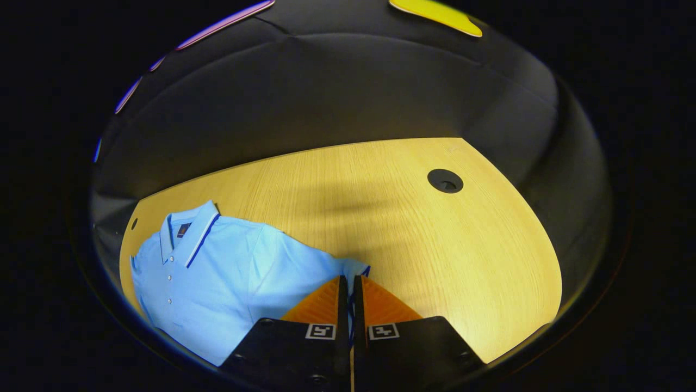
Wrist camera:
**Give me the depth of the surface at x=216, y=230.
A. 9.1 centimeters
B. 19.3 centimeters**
B

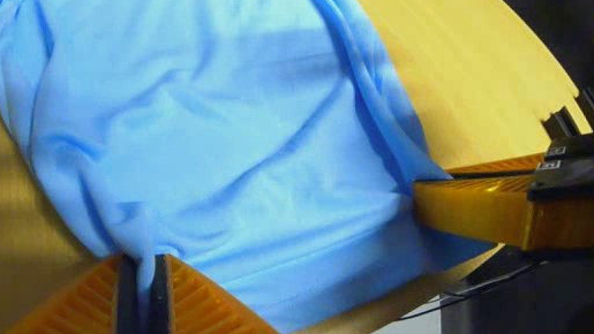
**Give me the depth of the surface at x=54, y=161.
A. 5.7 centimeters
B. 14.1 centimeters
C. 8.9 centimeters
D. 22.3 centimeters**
B

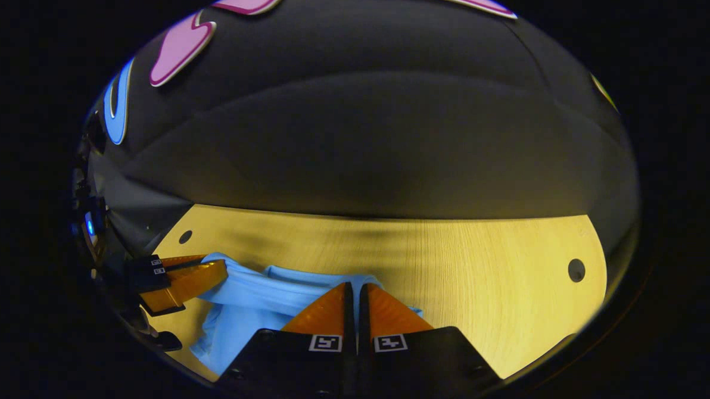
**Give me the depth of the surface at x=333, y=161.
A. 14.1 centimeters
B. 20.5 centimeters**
B

